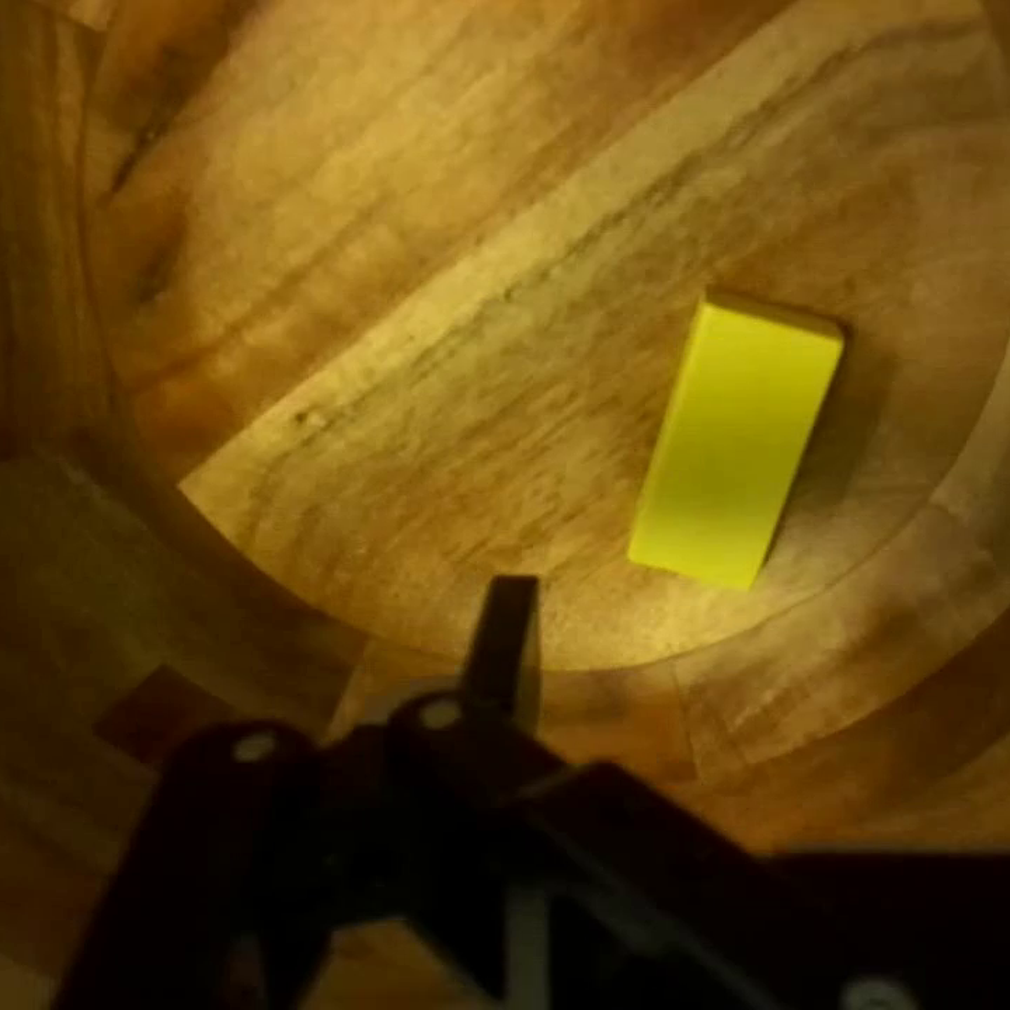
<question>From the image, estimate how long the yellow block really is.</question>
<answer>0.060 meters</answer>
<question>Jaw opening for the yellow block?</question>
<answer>0.029 meters</answer>
